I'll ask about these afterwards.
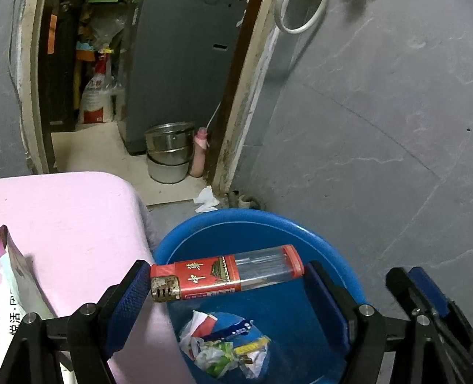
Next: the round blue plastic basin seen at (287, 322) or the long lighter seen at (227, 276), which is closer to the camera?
The long lighter
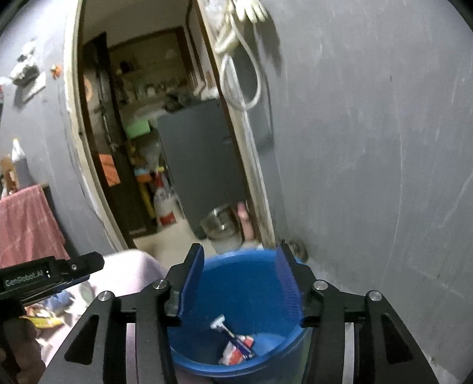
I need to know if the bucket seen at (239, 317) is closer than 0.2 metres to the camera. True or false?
False
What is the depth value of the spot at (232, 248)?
1.079 metres
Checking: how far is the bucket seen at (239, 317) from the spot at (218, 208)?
0.798 metres
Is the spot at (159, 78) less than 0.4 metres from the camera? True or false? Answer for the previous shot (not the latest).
False
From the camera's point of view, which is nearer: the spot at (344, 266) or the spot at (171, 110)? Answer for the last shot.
The spot at (344, 266)
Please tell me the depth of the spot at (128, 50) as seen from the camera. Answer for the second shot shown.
1.491 metres
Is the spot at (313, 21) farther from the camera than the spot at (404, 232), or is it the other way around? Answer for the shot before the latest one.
The spot at (313, 21)
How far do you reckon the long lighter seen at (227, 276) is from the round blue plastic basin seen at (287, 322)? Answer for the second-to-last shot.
0.337 metres
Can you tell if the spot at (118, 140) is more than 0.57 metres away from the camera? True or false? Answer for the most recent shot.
True
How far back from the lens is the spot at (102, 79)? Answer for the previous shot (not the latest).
1.138 metres
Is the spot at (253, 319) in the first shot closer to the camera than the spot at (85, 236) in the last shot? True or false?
True
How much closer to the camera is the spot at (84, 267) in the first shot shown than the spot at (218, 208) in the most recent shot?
1.039 metres
